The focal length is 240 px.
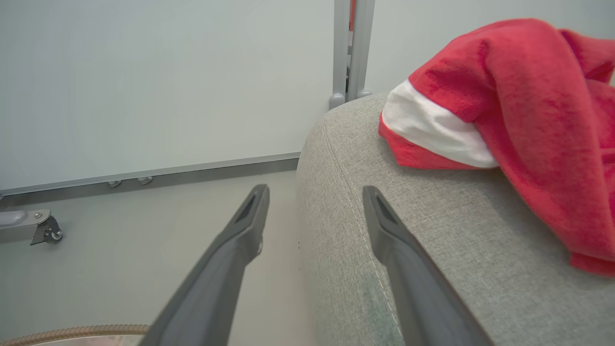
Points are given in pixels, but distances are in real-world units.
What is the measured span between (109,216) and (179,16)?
563mm

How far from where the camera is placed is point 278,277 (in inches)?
19.90

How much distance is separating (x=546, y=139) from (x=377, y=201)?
9.2cm

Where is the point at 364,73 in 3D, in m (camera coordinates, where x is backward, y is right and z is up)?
(-0.566, 0.137, 0.278)

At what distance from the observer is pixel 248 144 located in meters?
0.65

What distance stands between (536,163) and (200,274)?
157 millimetres

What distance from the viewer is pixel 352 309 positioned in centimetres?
15.7

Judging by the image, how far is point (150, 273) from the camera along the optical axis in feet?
1.73

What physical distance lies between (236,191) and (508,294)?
2.223 ft

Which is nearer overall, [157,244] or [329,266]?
[329,266]

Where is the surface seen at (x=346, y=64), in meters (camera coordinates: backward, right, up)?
(-0.548, 0.090, 0.291)

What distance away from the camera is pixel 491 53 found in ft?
0.40

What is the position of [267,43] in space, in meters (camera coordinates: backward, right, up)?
(-0.496, -0.083, 0.309)

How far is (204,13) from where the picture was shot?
0.45 m

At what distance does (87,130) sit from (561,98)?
807 mm

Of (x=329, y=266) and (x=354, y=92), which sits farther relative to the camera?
(x=354, y=92)

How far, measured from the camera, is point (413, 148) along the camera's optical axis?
6.79 inches

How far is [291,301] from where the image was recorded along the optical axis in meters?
0.47

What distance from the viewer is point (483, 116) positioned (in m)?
0.14

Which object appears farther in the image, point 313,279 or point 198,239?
point 198,239

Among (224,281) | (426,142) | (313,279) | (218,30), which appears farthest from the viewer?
(218,30)

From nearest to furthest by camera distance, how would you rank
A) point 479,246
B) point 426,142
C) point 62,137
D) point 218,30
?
point 479,246, point 426,142, point 218,30, point 62,137

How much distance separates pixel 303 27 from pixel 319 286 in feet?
1.66
